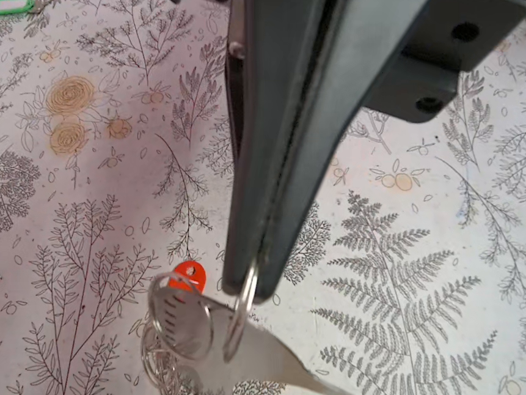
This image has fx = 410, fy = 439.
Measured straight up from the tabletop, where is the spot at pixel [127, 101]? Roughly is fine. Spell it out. Zero centimetres.
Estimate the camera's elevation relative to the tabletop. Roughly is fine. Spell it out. Twenty-five centimetres.
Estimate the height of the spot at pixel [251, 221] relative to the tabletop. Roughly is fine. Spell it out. Seventeen centimetres.
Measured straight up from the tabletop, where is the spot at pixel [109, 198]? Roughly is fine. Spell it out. Zero centimetres.
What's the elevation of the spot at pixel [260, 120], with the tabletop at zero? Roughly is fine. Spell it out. Eighteen centimetres.
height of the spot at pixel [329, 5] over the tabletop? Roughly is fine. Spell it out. Nineteen centimetres.
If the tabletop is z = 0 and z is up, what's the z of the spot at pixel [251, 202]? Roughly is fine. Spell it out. Seventeen centimetres.
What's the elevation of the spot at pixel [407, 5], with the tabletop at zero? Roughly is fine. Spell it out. Nineteen centimetres.
